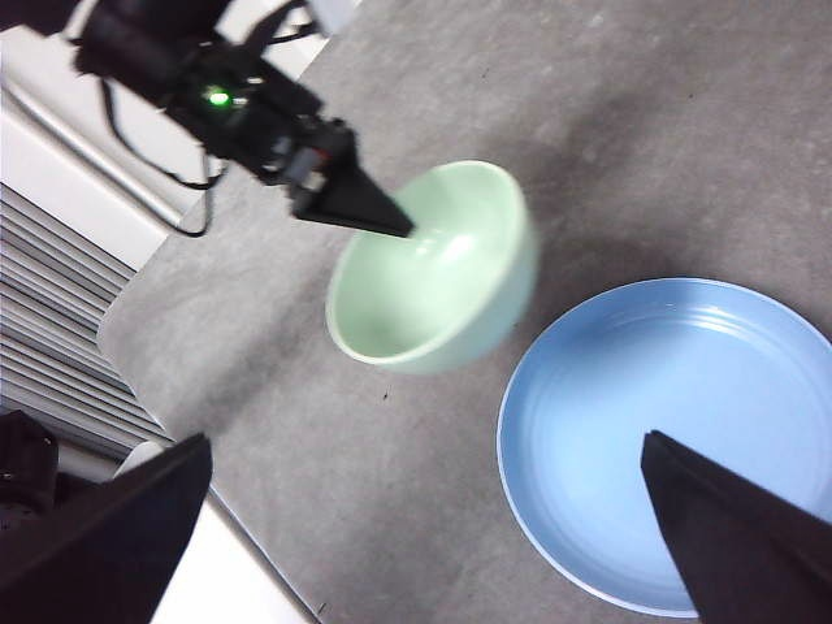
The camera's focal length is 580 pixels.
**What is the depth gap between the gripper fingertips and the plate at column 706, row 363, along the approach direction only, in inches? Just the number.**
8.9

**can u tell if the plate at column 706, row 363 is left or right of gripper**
right

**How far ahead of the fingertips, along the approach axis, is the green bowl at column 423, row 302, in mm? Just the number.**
286

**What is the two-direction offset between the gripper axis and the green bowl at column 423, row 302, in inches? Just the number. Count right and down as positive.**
[-0.1, 2.9]

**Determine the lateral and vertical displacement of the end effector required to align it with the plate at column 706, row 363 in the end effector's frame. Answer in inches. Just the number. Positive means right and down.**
[6.9, 3.6]

